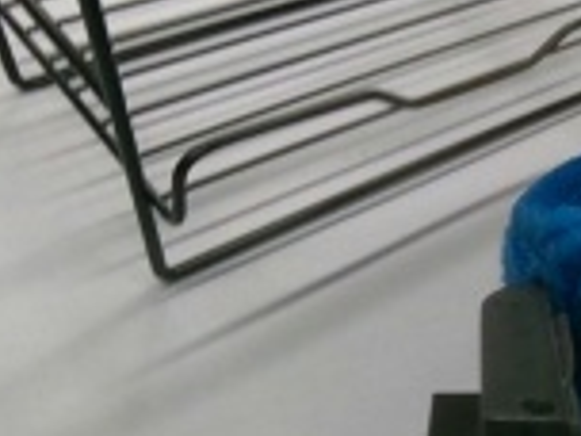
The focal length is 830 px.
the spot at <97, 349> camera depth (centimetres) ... 24.3
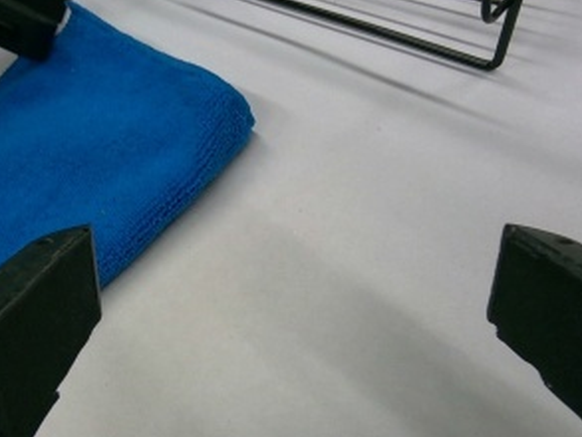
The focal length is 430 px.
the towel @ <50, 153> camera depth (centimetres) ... 20.0
